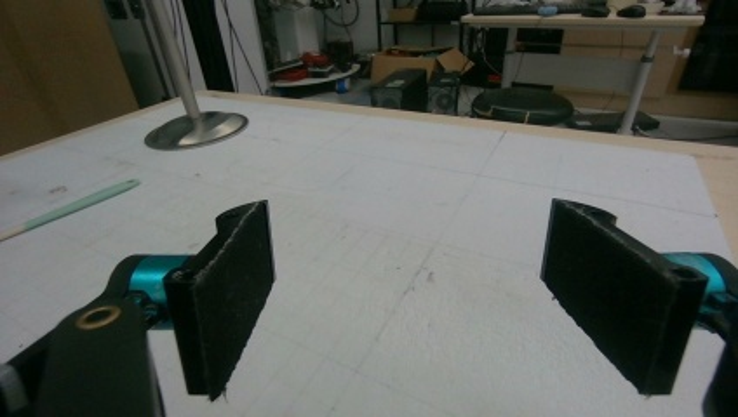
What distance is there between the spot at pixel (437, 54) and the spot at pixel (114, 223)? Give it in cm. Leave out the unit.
290.4
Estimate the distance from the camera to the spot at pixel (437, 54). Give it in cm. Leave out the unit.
289.4
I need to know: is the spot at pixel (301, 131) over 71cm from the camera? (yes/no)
No
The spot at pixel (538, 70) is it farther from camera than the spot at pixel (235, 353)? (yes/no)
Yes
